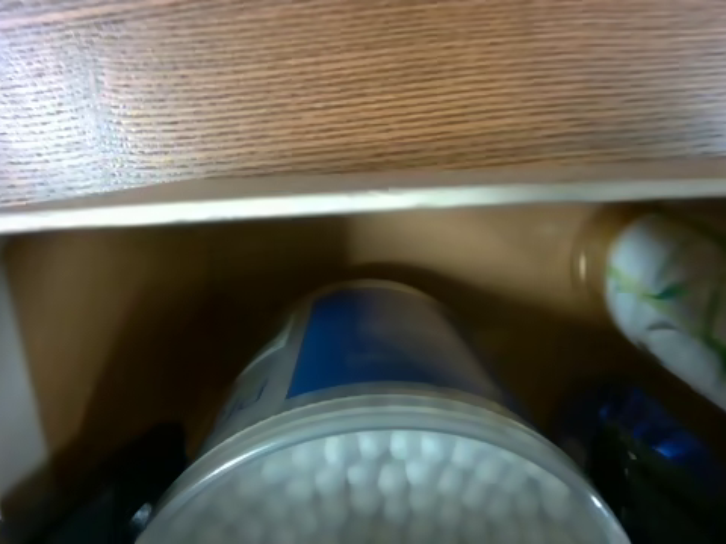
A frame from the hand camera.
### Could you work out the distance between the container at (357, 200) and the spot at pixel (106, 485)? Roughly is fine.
5 centimetres

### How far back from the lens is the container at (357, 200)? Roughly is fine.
6 centimetres

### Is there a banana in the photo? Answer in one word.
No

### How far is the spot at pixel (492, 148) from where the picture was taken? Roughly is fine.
16 centimetres

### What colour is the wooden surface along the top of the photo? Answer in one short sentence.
The wooden surface is brown.

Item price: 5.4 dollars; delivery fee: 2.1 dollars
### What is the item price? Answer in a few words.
5.4 dollars

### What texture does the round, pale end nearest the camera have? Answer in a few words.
Rounded bumps all over

